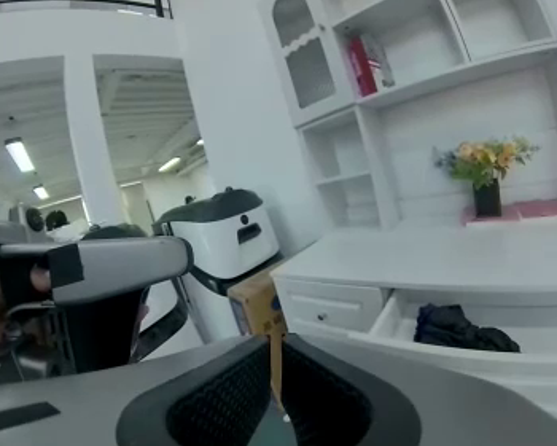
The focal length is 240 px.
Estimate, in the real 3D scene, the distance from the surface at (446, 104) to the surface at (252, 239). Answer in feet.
Around 3.5 ft.
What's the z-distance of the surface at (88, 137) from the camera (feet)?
Somewhere near 4.3 ft.
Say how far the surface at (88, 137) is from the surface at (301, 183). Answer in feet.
About 4.7 ft apart.
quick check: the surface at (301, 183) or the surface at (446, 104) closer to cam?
It's the surface at (446, 104).
